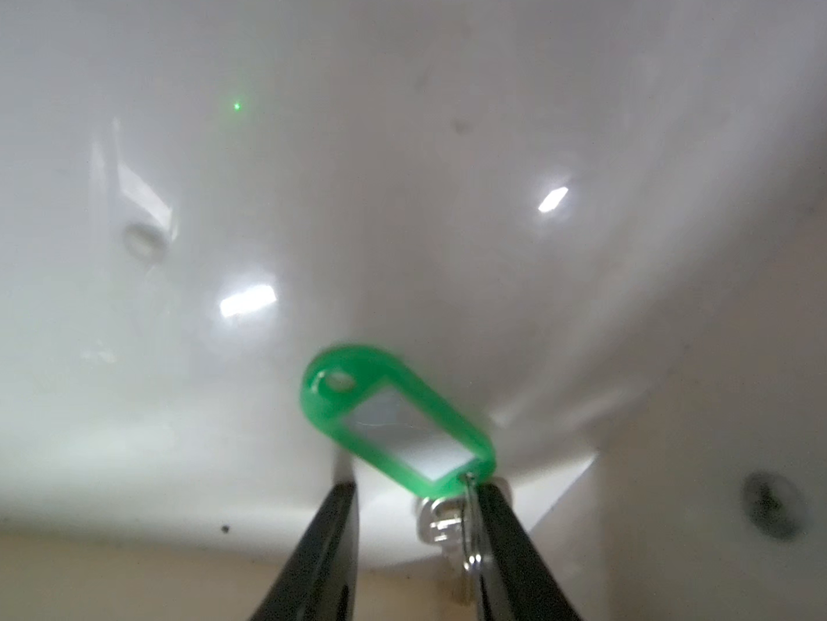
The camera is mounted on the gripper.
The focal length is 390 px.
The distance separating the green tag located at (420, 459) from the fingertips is 0.015 meters.
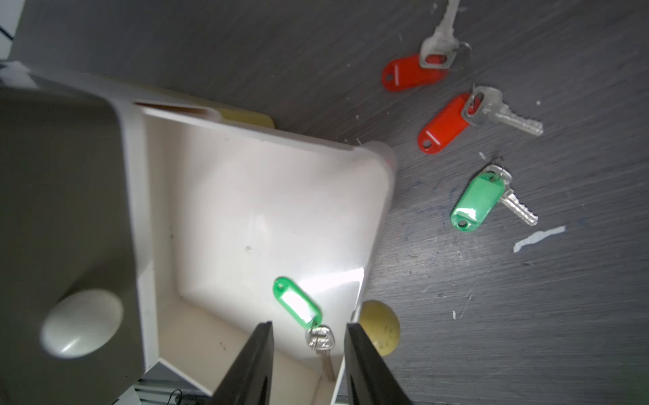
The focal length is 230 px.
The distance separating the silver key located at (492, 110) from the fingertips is 0.180 meters.
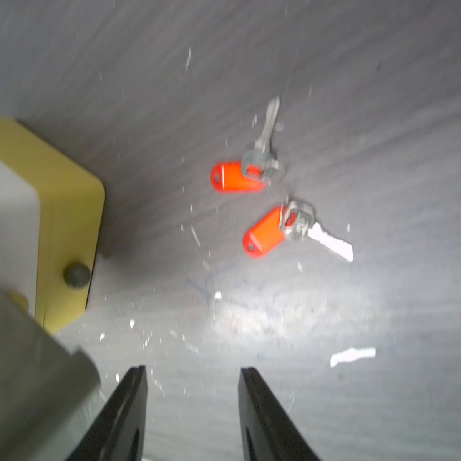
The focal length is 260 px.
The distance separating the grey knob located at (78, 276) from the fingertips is 0.240 meters.
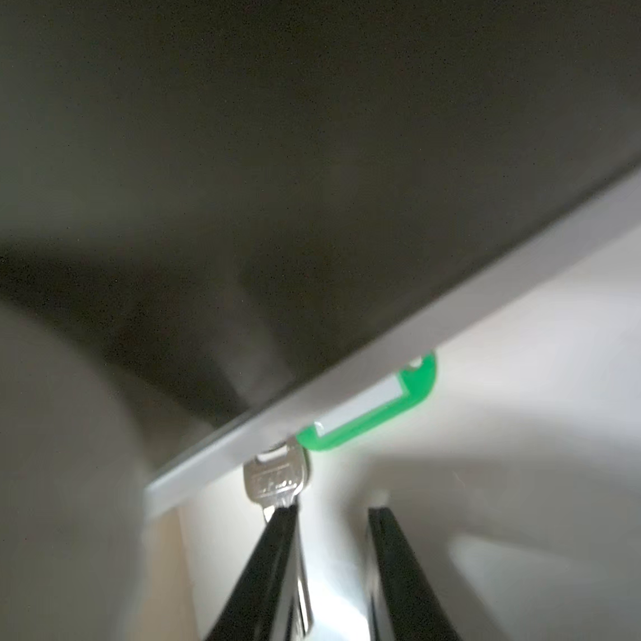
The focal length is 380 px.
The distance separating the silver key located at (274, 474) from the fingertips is 0.038 meters.
